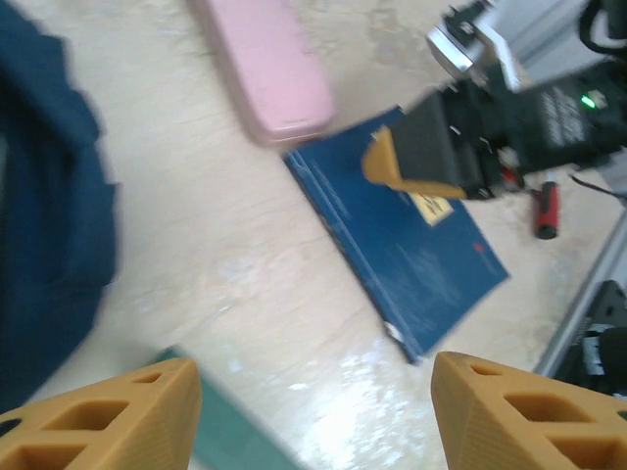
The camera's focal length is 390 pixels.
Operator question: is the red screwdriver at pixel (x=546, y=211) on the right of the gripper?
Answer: yep
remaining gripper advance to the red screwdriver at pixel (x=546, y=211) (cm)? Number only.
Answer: 30.8
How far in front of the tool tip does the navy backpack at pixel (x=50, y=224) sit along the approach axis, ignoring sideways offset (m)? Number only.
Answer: 0.083
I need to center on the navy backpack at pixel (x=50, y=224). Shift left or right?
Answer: left
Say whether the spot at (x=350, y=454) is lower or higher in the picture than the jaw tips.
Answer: lower
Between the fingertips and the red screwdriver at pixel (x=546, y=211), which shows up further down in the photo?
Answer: the fingertips
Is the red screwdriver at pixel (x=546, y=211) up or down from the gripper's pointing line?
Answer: down
